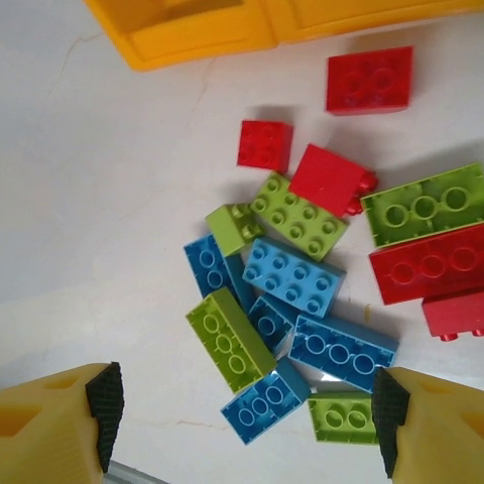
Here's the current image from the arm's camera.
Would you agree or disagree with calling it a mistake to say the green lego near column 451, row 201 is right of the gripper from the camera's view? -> disagree
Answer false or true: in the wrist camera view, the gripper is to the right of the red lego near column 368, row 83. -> false
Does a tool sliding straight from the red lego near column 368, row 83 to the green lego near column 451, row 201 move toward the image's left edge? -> no
